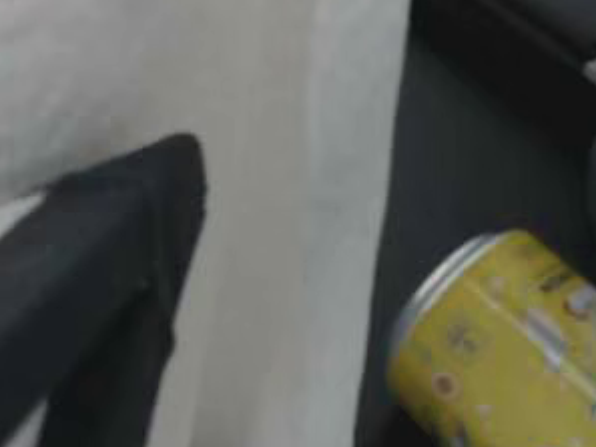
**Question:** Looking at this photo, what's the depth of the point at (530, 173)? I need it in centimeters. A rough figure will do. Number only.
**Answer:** 51

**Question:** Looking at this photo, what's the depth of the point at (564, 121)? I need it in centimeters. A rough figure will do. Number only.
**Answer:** 53

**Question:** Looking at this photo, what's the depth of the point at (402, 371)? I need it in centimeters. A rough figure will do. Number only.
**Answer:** 39

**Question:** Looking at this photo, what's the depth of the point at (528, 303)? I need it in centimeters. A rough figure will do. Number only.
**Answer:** 38

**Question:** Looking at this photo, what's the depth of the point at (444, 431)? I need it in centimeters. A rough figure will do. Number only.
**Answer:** 39

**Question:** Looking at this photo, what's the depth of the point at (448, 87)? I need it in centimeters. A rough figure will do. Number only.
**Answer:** 54

